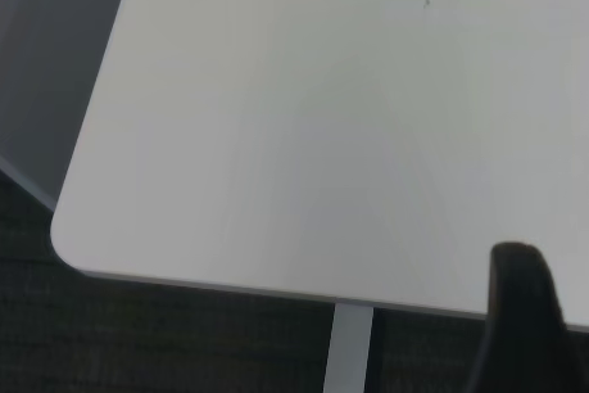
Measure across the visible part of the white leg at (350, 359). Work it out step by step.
Physical size ≈ 6.3 cm
Edges: (328, 357), (366, 361)
Size in pixels = √((366 - 328)² + (361 - 357)²) = 38 px
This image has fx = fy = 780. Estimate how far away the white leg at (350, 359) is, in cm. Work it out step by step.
Distance from the camera = focal length · physical size / size in pixels = 780 · 6.3 / 38 = 129.3 cm
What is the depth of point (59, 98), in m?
0.967
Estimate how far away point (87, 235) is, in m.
0.512
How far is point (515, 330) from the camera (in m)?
0.098
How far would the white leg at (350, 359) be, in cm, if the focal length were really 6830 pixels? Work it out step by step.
Distance from the camera = focal length · physical size / size in pixels = 6830 · 6.3 / 38 = 1132.3 cm
